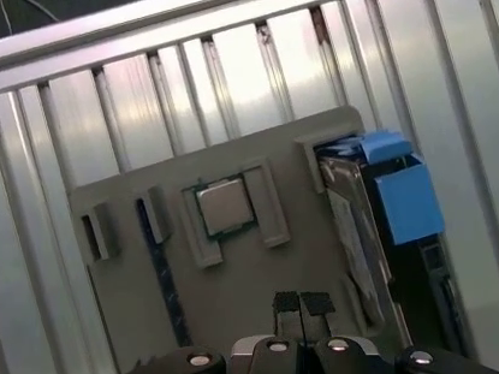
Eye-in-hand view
For my lab report, what is the width of the chip?
A) 32 millimetres
B) 54 millimetres
C) 11 millimetres
D) 19 millimetres
Answer: A) 32 millimetres
How far from the camera would you say the disk is?
A) 359 millimetres
B) 1285 millimetres
C) 190 millimetres
D) 679 millimetres
Answer: C) 190 millimetres
What's the depth to the grey tray?
A) 3310 millimetres
B) 1527 millimetres
C) 705 millimetres
D) 325 millimetres
Answer: D) 325 millimetres
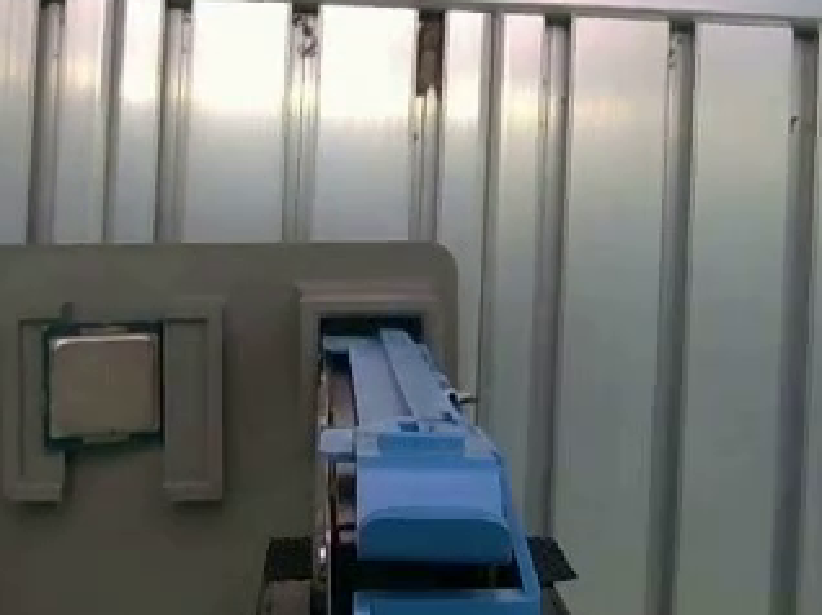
For my lab report, what is the width of the small silver chip?
A) 32 millimetres
B) 21 millimetres
C) 50 millimetres
Answer: A) 32 millimetres
How far from the camera would you say the gray tray is?
A) 312 millimetres
B) 187 millimetres
C) 873 millimetres
D) 522 millimetres
Answer: A) 312 millimetres
What's the depth to the small silver chip?
A) 304 millimetres
B) 173 millimetres
C) 98 millimetres
Answer: A) 304 millimetres
